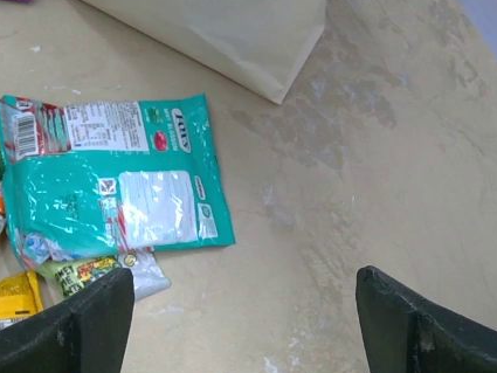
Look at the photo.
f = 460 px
1. Looking at the teal packet at pixel column 105, row 177, how wide is it?
(1) 59 millimeters
(2) 167 millimeters
(3) 283 millimeters
(4) 99 millimeters
2
2. What is the Euclidean distance between the paper bag at pixel column 241, row 5 and the teal packet at pixel column 105, row 177?
(1) 336 millimeters
(2) 168 millimeters
2
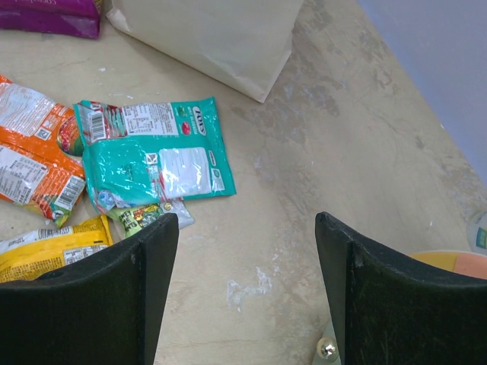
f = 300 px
3. What is the Euclidean distance between the orange packet at pixel column 41, row 179 and the purple packet at pixel column 62, row 17?
(1) 136 millimeters
(2) 51 millimeters
(3) 83 millimeters
(4) 223 millimeters
4
